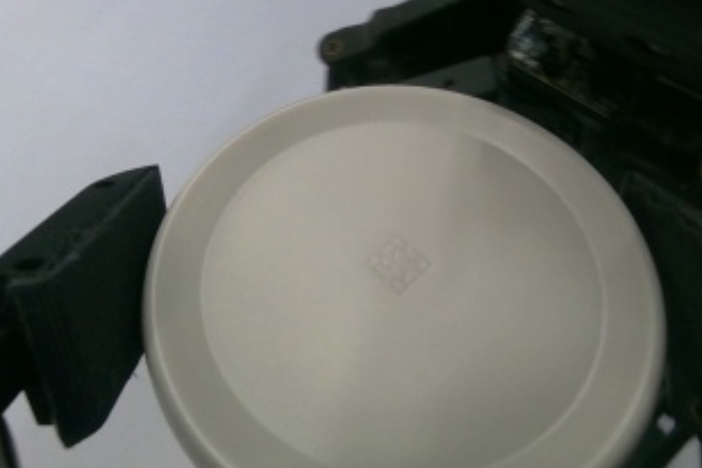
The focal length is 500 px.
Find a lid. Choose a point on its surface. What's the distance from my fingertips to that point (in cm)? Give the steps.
Where the fingertips would meet: at (381, 217), depth ≈ 10.8 cm
Lid: at (403, 312), depth ≈ 7.9 cm
Ahead = object depth - fingertip depth = 7.9 - 10.8 = -2.9 cm
Right of the fingertips ≈ 0.2 cm
Down from the fingertips ≈ 1.6 cm
Total distance = √(ahead² + right² + down²) = √((-2.9)² + 0.2² + 1.6²) = 3.3 cm
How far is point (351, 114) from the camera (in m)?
0.092
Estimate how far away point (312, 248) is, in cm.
8.4
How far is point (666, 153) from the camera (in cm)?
10.0
